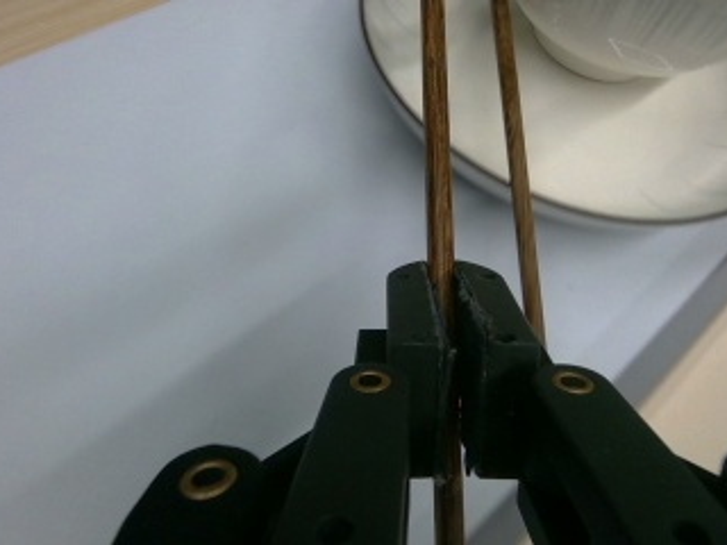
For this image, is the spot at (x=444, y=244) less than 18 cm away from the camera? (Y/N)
Y
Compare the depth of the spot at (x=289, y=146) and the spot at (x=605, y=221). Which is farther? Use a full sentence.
Of the two, the spot at (x=289, y=146) and the spot at (x=605, y=221), the farther is the spot at (x=289, y=146).
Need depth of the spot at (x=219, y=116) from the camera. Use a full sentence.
The z-distance from the camera to the spot at (x=219, y=116) is 19.6 cm.
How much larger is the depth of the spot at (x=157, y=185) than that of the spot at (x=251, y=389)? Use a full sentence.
The spot at (x=157, y=185) is farther from the camera than the spot at (x=251, y=389) by 2.9 cm.
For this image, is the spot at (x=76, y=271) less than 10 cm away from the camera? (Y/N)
N
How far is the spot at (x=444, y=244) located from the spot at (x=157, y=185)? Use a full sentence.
The spot at (x=157, y=185) lies at a distance from the spot at (x=444, y=244) of about 12.0 cm.
